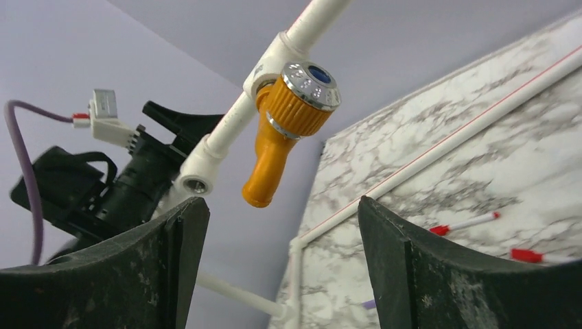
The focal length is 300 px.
> Am I right that the spot at (20, 257) is closer to the camera than the spot at (533, 205), or not? True or false?
false
> Am I right that the spot at (150, 202) is closer to the camera than the spot at (218, 266), or not? True or false?
true
> Am I right that the spot at (440, 205) is closer to the camera than the spot at (79, 143), or not? True or false?
true
> How far into the scene is the spot at (495, 123), counting from the camera, in centimeters? Round it.
50 cm
